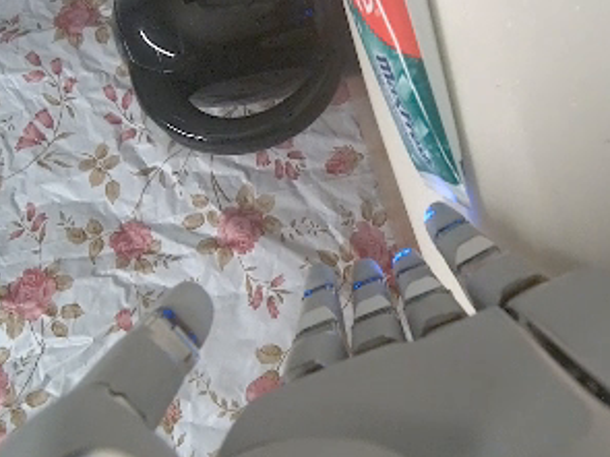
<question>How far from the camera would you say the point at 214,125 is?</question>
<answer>About 40.7 centimeters</answer>
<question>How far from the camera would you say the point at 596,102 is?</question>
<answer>About 9.4 centimeters</answer>
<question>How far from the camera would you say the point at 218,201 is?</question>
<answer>About 57.8 centimeters</answer>
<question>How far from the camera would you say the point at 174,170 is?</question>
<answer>About 58.9 centimeters</answer>
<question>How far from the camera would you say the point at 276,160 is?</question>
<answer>About 59.3 centimeters</answer>
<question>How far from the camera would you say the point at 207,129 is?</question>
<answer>About 40.7 centimeters</answer>
